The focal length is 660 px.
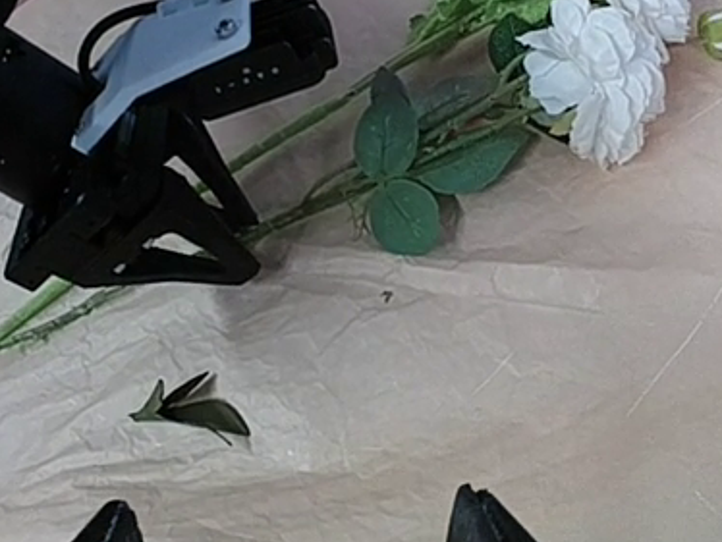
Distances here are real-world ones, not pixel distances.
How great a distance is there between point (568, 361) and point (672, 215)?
82 millimetres

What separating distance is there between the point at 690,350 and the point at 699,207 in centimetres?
6.9

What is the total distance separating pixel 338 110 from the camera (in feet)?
1.129

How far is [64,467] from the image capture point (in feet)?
0.911

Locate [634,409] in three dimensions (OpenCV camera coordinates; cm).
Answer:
(10.0, 5.2, 22.5)

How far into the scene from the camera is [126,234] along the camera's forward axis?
22.5 centimetres

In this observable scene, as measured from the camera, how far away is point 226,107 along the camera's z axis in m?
0.212

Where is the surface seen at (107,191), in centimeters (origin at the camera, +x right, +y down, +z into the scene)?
(-8.5, -2.6, 20.8)

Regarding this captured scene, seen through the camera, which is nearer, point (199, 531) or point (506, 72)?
point (199, 531)

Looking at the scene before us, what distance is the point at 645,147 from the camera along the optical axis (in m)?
0.285

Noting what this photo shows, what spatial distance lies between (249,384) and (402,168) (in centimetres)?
11.5

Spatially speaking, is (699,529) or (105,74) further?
(105,74)

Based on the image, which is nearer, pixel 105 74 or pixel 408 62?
pixel 105 74

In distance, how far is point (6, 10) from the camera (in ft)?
0.444

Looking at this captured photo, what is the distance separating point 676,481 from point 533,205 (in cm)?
14.2

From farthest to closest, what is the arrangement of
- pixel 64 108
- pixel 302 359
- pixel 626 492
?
pixel 302 359
pixel 64 108
pixel 626 492

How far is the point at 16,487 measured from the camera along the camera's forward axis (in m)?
0.279

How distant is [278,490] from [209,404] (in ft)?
0.187

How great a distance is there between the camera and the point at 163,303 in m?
0.313

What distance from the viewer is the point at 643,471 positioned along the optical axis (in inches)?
7.67

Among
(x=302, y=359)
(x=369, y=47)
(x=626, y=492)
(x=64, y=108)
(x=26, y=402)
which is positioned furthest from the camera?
(x=369, y=47)

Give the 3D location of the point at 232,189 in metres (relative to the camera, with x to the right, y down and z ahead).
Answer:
(-0.057, -0.036, 0.289)

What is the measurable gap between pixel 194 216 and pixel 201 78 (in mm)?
56
